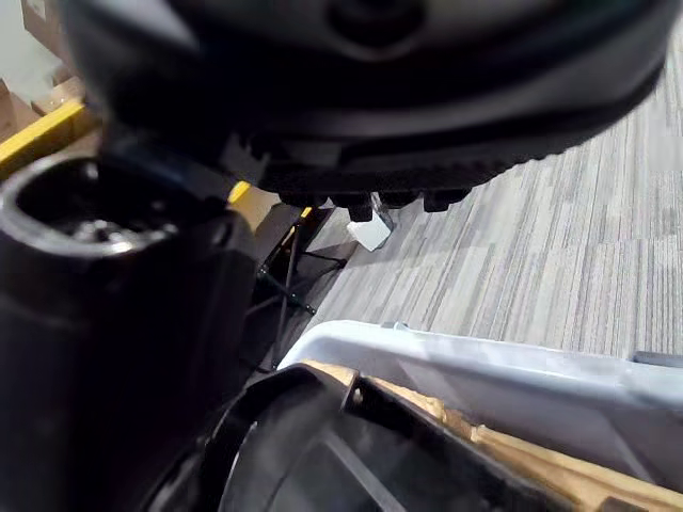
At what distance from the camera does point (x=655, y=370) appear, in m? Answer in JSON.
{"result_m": 0.111}
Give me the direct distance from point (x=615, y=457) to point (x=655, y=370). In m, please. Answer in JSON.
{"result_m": 0.061}
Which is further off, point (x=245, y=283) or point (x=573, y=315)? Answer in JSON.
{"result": "point (x=573, y=315)"}
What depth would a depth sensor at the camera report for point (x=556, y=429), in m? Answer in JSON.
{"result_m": 0.178}
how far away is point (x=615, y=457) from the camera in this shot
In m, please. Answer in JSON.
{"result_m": 0.143}
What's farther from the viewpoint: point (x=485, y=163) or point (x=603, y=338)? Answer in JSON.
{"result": "point (x=603, y=338)"}
